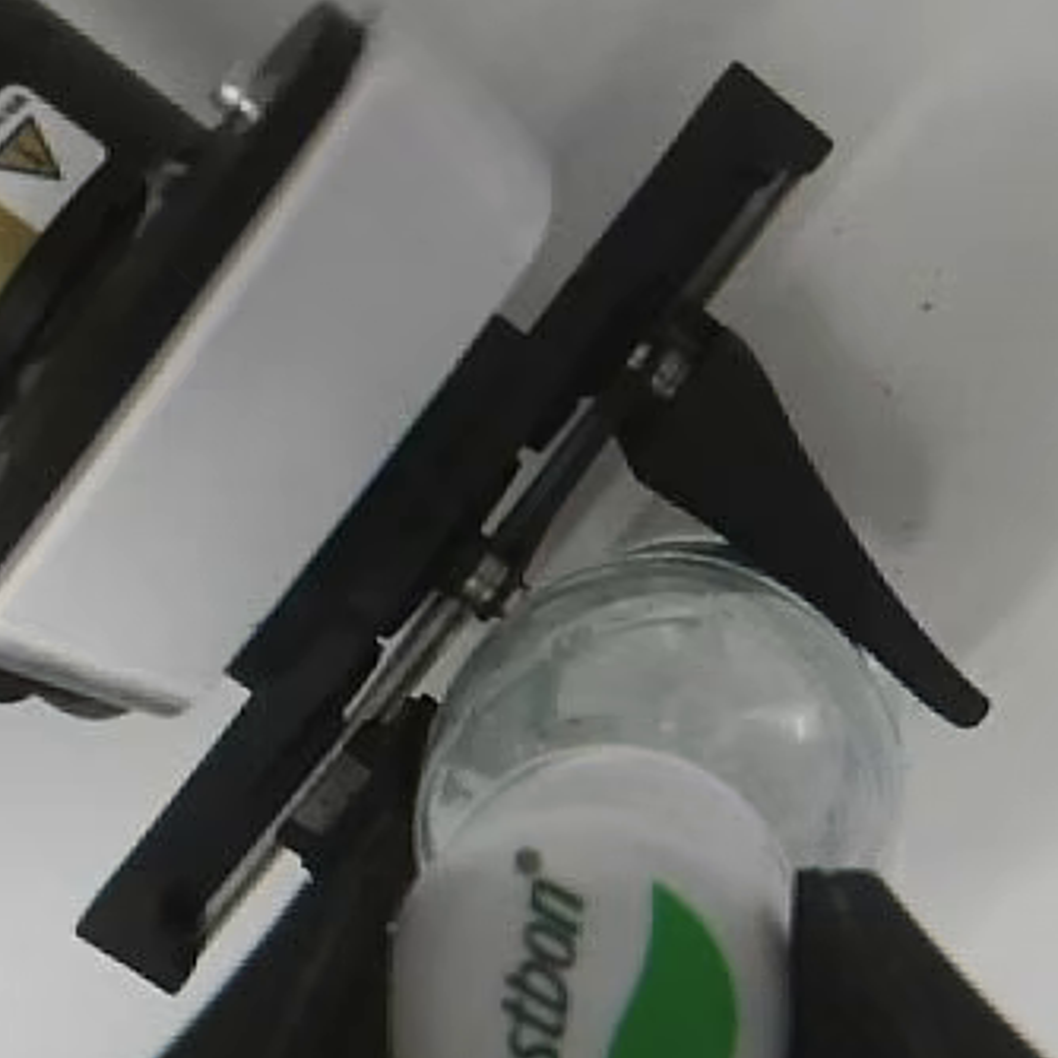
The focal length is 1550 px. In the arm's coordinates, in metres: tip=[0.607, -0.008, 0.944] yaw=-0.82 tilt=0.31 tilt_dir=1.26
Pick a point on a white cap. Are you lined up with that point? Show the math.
White cap: pixel (593, 1021)
Spot straight below the gripper: (595, 986)
Gap right in the picture ≈ 0.002 m
Gap up in the picture ≈ 0.005 m (as if seen from straight overhead; perspective puts the point's pixel below the landing spot)
Picture right, in the arm's axes = (cos(yaw), sin(yaw)) = (cos(-0.82), sin(-0.82)) = (0.682, -0.731)
Picture up, in the arm's axes = (-sin(yaw), cos(yaw)) = (0.731, 0.682)
Move = gap right × picture right + gap up × picture up = 0.002 × (0.682, -0.731) + 0.005 × (0.731, 0.682) = (0.005, 0.002) m
Target = tip + move = (0.607, -0.008) + (0.005, 0.002) = (0.612, -0.006) m
Length of the move = √(0.005² + 0.002²) = 0.005 m
Lined up (within 0.02 m)? 0.005 < 0.02, so yes
